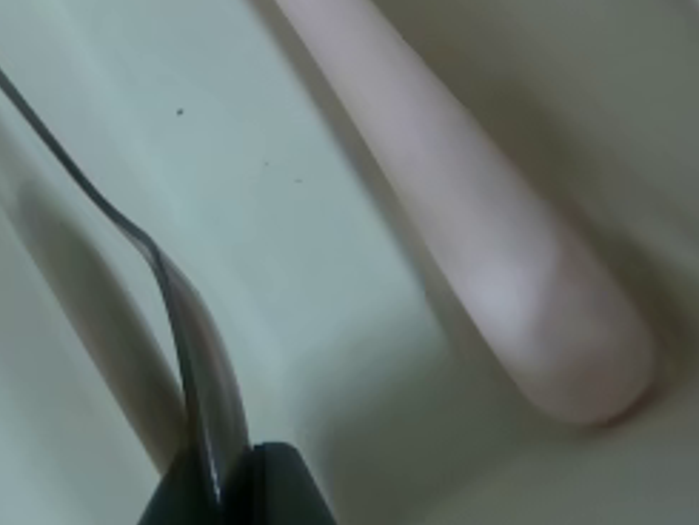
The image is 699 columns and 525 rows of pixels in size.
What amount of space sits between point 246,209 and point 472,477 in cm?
5.7

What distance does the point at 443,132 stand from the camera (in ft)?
0.516

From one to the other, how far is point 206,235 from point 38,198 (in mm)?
29

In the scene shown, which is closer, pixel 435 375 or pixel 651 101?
pixel 651 101

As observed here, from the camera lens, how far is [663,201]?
144 mm

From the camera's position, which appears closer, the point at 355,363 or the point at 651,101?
the point at 651,101

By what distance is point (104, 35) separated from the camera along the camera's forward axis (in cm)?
15.5

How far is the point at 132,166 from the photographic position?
15.4 centimetres

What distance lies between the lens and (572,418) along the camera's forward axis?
156 millimetres

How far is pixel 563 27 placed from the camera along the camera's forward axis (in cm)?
14.2

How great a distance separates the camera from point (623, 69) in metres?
0.136

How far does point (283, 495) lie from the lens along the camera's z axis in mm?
81

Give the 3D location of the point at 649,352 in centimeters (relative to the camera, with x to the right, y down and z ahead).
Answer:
(4.7, 1.4, 15.7)

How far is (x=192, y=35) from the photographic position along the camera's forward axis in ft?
0.511

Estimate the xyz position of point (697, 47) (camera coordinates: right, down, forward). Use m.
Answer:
(0.045, -0.028, 0.123)

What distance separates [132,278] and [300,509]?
0.268 feet

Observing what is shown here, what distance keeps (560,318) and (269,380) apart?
4.9cm

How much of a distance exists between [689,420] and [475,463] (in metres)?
0.033

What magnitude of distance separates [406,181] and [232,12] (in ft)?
0.137

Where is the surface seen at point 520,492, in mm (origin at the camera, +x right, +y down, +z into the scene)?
(26, 35, 152)
